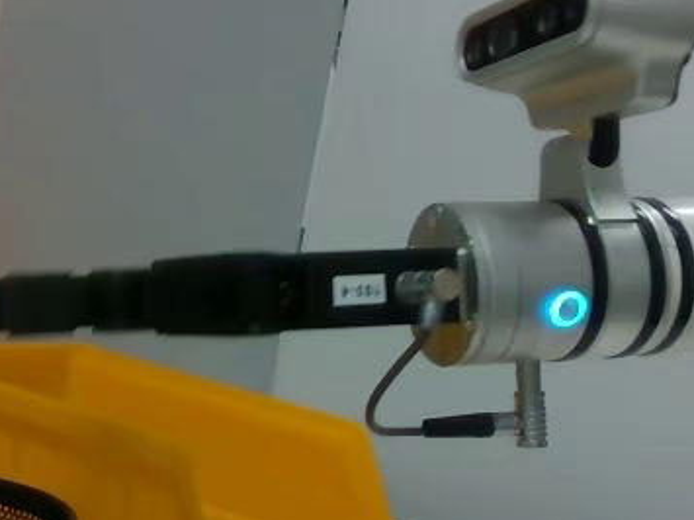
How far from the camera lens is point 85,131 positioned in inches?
25.86

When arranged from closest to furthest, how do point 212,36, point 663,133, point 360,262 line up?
point 360,262 < point 212,36 < point 663,133

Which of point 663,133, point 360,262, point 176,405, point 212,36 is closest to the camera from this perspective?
point 360,262

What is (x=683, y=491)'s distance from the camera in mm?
905

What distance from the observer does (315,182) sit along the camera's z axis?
3.094 ft

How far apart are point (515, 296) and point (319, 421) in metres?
0.180

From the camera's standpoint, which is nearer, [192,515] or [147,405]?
[192,515]

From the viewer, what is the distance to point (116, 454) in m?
0.447

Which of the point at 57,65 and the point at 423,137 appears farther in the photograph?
the point at 423,137

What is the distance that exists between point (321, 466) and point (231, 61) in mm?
337

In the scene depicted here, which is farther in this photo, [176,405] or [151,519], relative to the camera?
[176,405]

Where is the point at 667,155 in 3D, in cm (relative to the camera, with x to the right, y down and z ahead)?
(23.4, -7.6, 90.6)

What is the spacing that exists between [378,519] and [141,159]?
285 mm

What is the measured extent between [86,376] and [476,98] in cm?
42.3

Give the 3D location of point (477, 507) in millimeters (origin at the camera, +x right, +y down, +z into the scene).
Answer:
(100, 190, 918)

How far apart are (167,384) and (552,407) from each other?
15.87 inches

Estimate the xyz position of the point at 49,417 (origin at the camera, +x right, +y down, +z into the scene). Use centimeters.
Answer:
(-11.8, 6.3, 46.4)

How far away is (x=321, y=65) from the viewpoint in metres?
0.916

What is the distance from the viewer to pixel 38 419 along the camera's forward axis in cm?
46.8

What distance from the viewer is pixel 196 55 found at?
750 mm

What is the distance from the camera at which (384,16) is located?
93.3 cm

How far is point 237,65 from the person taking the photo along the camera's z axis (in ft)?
2.623

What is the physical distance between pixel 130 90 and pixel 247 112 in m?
0.145
